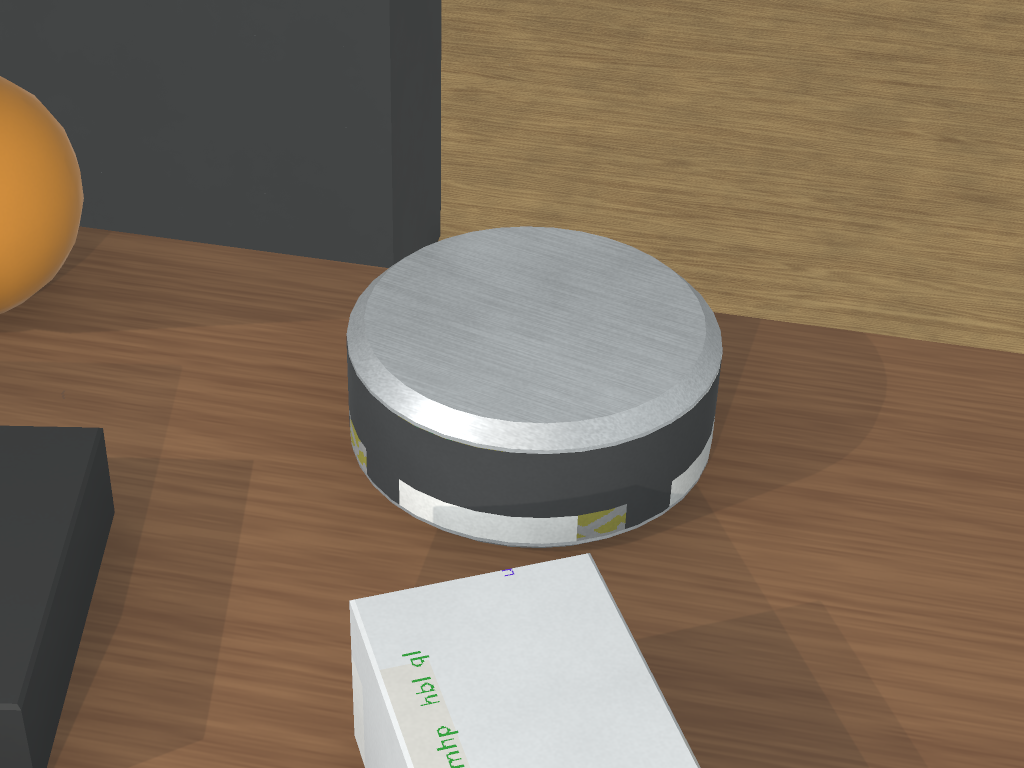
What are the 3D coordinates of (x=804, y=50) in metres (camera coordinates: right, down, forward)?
(0.367, -0.418, 2.265)

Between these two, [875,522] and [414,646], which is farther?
[875,522]

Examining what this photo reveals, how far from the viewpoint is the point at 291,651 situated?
0.371 metres

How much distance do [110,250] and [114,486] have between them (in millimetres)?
100

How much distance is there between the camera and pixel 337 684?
36.4cm

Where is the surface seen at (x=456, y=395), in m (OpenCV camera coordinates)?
(-0.012, 0.002, 0.384)

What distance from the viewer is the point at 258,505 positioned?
0.407 meters

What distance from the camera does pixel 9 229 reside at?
42.9 centimetres

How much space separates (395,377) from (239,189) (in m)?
1.316

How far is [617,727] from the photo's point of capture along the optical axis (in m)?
0.306

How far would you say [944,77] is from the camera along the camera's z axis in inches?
87.28

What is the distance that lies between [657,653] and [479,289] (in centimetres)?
9.6

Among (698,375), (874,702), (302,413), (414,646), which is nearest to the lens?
(414,646)

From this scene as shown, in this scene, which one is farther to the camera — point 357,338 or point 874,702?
point 357,338

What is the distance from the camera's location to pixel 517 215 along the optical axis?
6.347ft

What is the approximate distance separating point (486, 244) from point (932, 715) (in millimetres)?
151

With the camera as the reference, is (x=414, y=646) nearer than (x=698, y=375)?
Yes

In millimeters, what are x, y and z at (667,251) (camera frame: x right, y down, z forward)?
(162, -138, 1886)

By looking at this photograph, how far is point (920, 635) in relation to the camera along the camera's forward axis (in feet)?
1.244

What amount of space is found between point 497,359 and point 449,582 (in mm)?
74

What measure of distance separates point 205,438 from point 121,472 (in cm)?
2.2

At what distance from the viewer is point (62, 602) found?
0.354 meters

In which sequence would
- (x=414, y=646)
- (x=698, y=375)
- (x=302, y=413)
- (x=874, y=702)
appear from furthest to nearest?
(x=302, y=413), (x=698, y=375), (x=874, y=702), (x=414, y=646)
